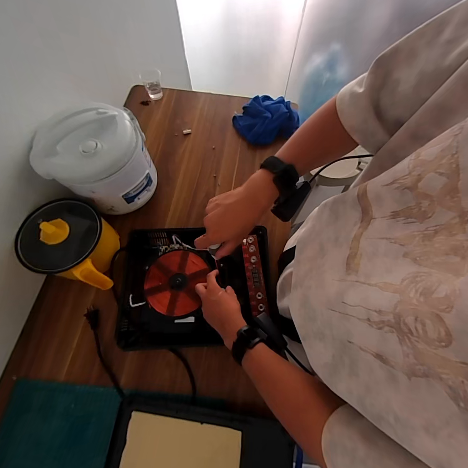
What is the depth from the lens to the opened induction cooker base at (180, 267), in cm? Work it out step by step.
Opposite edges: (120, 297), (273, 298)
True size across the line of sight: about 36.8 cm
Size in the image = sqrt((273 - 120)^2 + (298 - 297)^2) = 153 px
Focal length: about 230 px
Distance from the camera = focal length * true size / size in the image = 230 * 36.8 / 153 = 55.3 cm
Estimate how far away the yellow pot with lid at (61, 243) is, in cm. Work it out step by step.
Opposite edges: (19, 227), (117, 251)
True size across the line of sight: about 23.3 cm
Size in the image = sqrt((117 - 19)^2 + (251 - 227)^2) = 101 px
Distance from the camera = focal length * true size / size in the image = 230 * 23.3 / 101 = 53.1 cm
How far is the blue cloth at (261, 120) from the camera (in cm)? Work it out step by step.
Opposite edges: (231, 121), (300, 121)
True size across the line of sight: about 22.0 cm
Size in the image = 300 - 231 = 69 px
Distance from the camera = focal length * true size / size in the image = 230 * 22.0 / 69 = 73.3 cm
